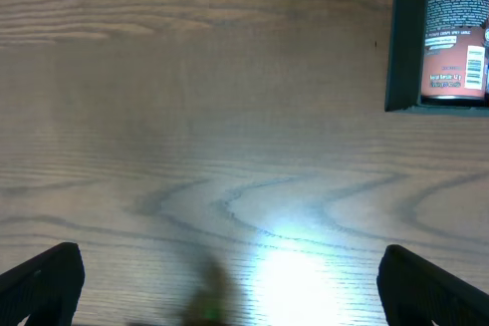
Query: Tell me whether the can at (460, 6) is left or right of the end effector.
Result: right
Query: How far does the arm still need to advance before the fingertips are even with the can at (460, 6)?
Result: 229 millimeters
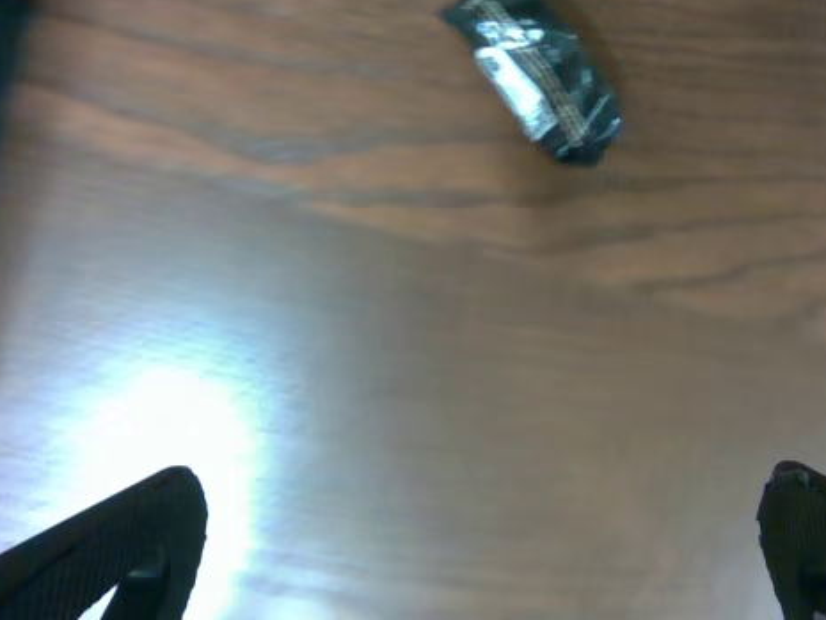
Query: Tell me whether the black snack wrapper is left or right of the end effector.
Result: right
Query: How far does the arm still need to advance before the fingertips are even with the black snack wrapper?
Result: 156 millimeters
